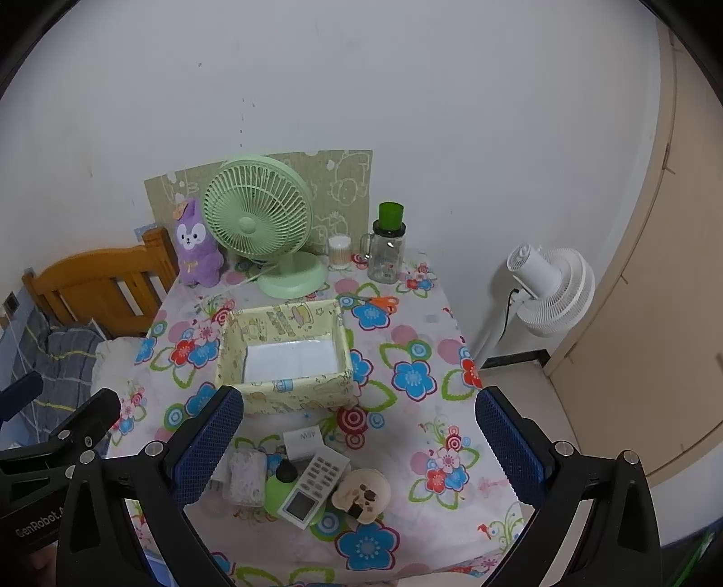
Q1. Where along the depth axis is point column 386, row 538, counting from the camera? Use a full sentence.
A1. Point column 386, row 538 has a depth from the camera of 11.0 in.

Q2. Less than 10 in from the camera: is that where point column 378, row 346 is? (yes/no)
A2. no

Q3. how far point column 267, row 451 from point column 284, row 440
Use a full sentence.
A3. A straight line from point column 267, row 451 to point column 284, row 440 would be 1.7 in long.

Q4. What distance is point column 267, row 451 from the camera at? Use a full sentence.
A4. In this image, the depth of point column 267, row 451 is roughly 14.5 in.

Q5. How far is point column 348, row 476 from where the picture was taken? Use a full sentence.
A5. Point column 348, row 476 is at a depth of 12.9 in.

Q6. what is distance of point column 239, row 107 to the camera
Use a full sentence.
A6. The depth at point column 239, row 107 is 17.5 in.

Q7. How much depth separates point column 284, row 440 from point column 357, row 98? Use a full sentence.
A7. The front-to-back separation from point column 284, row 440 back to point column 357, row 98 is 4.4 in.

